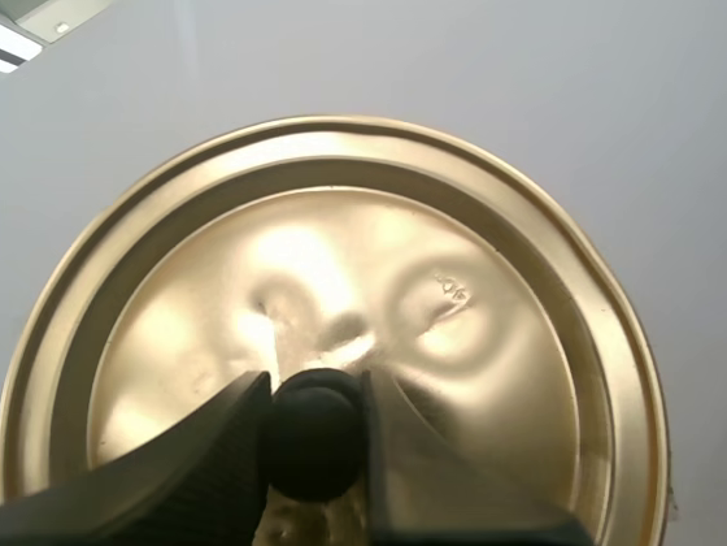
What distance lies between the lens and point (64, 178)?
0.289 m

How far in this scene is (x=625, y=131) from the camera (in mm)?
251

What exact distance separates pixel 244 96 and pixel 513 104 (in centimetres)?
14.6

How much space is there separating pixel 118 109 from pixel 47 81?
2.00 inches

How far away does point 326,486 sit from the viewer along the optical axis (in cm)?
11.8

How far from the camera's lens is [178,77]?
0.942 feet

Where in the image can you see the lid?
[466, 333]

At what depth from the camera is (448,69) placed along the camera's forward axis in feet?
0.881

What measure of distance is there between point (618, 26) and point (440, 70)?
0.096 m

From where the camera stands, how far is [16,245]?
285mm

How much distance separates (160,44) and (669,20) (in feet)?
0.921

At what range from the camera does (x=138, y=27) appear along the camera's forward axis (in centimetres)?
29.5

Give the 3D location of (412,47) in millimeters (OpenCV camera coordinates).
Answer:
(27, -124, 273)

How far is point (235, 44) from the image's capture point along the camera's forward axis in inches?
11.25

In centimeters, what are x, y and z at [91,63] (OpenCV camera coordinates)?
(-16.0, -12.4, 29.5)

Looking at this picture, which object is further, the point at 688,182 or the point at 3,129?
the point at 3,129
